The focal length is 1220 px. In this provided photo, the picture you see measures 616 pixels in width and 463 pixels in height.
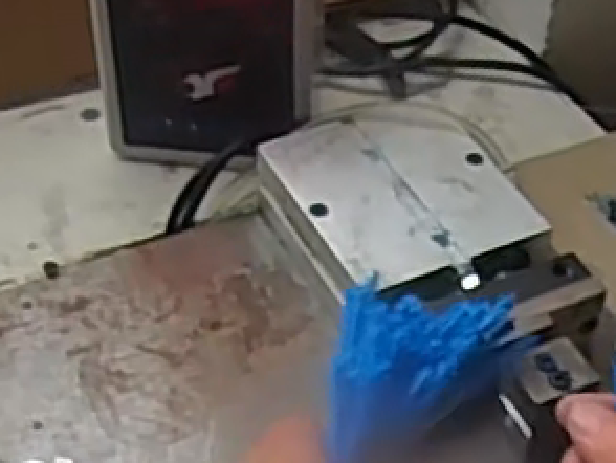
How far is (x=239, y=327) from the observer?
0.56 meters

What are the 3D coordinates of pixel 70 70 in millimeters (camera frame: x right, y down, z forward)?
(-134, -91, 689)

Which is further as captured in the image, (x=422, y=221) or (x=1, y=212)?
(x=1, y=212)

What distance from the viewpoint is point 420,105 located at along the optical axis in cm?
60.9

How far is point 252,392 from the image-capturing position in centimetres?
53.0

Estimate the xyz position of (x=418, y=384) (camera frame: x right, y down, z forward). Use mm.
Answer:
(37, 52, 413)

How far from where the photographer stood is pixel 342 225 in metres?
0.55

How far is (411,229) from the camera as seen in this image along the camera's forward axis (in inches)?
21.58

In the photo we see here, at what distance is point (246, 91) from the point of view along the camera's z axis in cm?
61.7

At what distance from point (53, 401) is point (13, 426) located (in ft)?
0.07

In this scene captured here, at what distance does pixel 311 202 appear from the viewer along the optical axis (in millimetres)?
560

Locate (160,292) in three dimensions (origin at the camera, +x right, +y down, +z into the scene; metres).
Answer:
(-0.069, 0.029, 0.572)

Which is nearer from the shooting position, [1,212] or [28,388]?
[28,388]

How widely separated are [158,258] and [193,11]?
12.0cm

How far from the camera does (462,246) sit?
1.773 feet

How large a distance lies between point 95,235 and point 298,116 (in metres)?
0.12

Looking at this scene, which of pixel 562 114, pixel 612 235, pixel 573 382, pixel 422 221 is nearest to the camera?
pixel 573 382

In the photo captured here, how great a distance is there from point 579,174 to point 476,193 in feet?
0.36

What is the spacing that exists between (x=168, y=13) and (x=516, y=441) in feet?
0.86

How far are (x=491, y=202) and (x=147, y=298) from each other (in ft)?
0.54

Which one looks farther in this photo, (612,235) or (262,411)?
(612,235)

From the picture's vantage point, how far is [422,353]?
0.42 metres

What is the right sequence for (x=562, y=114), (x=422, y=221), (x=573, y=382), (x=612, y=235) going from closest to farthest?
(x=573, y=382) < (x=422, y=221) < (x=612, y=235) < (x=562, y=114)
